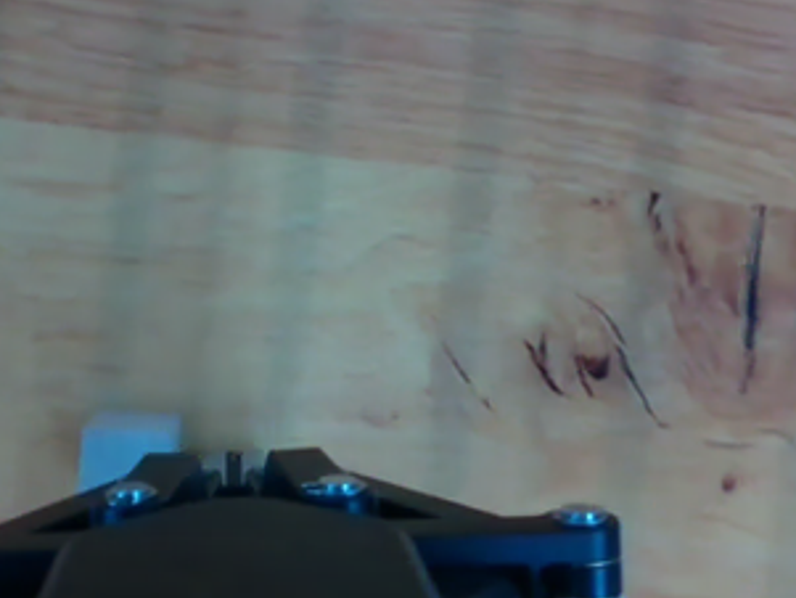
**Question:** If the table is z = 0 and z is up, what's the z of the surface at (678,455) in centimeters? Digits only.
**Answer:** 0.0

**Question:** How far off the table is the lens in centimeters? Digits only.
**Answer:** 28.0

